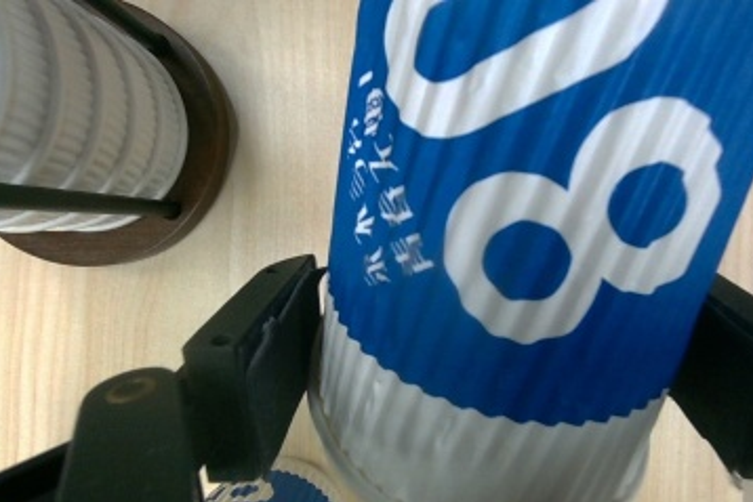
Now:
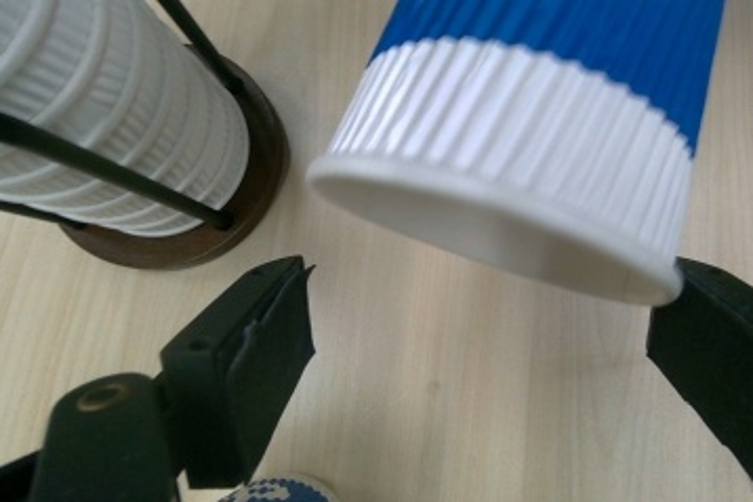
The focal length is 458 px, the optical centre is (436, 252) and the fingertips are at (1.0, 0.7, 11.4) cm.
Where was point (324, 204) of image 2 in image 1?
[284, 179]
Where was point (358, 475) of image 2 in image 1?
[344, 455]
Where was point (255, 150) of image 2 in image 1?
[194, 124]
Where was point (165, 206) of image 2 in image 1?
[115, 215]
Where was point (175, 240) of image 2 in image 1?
[120, 233]
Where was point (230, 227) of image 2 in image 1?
[179, 215]
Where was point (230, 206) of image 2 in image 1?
[174, 193]
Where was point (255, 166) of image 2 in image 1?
[197, 144]
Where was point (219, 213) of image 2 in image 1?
[166, 202]
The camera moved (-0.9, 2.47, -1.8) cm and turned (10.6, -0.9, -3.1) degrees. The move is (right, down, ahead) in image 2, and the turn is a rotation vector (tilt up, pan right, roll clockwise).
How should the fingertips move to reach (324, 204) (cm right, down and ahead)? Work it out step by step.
Same point in image 1: (284, 179)
Lens distortion: small
Corrected for the turn = (284, 179) rotated by (-10.6, 0.9, 3.1) degrees = (296, 257)
Shift in y = 257 - 204 = 53 px
Pixels from centre = 257 - 252 = 5 px
Depth = (focal length * move down - pixels from centre * move ahead) / shift = (458 * 2.47 - 5 * (-1.8)) / 53 = (1131.26 - (-9)) / 53 = 1140.26 / 53 = 21.5 cm
Right of the camera = (x - centre x) * depth / focal length = (324 - 436) * 21.5 / 458 = -5.3 cm
Down from the camera = (y - centre y) * depth / focal length = (204 - 252) * 21.5 / 458 = -2.3 cm
Offset = (right, down, depth) - fingertips = (-5.3, -2.3, 21.5) - (1.0, 0.7, 11.4) = (-6.3, -3.0, 10.1) cm
If I closed now, would that point be between the fingertips? no
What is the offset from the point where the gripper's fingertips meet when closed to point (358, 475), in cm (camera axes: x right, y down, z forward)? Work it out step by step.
Same point in image 1: (344, 455)
Lens distortion: small
Corrected for the turn = (344, 455) rotated by (-10.6, 0.9, 3.1) degrees = (328, 560)
Shift in y = 560 - 475 = 85 px
Pixels from centre = 560 - 252 = 308 px
Depth = (focal length * move down - pixels from centre * move ahead) / shift = (458 * 2.47 - 308 * (-1.8)) / 85 = (1131.26 - (-554.4)) / 85 = 1685.66 / 85 = 19.8 cm
Right of the camera = (x - centre x) * depth / focal length = (358 - 436) * 19.8 / 458 = -3.4 cm
Down from the camera = (y - centre y) * depth / focal length = (475 - 252) * 19.8 / 458 = 9.6 cm
Offset = (right, down, depth) - fingertips = (-3.4, 9.6, 19.8) - (1.0, 0.7, 11.4) = (-4.4, 8.9, 8.4) cm
If I closed now, would that point be between the fingertips? no
